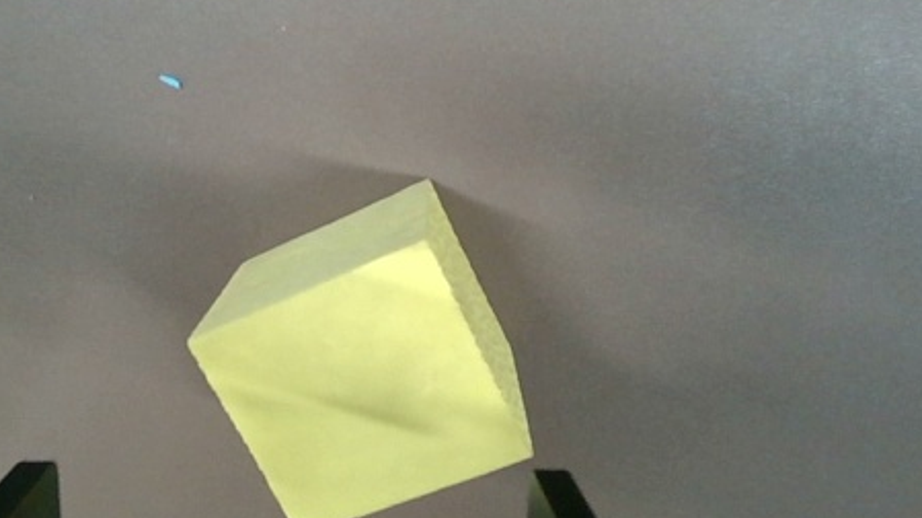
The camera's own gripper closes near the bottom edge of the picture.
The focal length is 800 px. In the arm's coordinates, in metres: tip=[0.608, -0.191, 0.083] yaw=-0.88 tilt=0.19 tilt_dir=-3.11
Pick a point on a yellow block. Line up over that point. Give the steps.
Yellow block: pixel (364, 354)
Where the gripper would land: (317, 434)
Offset right in the image ~ 0.012 m
Offset up in the image ~ 0.021 m
Image right, in the arm's axes = (cos(yaw), sin(yaw)) = (cos(-0.88), sin(-0.88)) = (0.637, -0.771)
Image up, in the arm's axes = (-sin(yaw), cos(yaw)) = (0.771, 0.637)
Move = offset right * image right + offset up * image up = 0.012 * (0.637, -0.771) + 0.021 * (0.771, 0.637) = (0.024, 0.004) m
Target = tip + move = (0.608, -0.191) + (0.024, 0.004) = (0.632, -0.187) m
Length of the move = sqrt(0.024**2 + 0.004**2) = 0.024 m
Lined up before the move (within 0.02 m)? 0.024 >= 0.02, so no
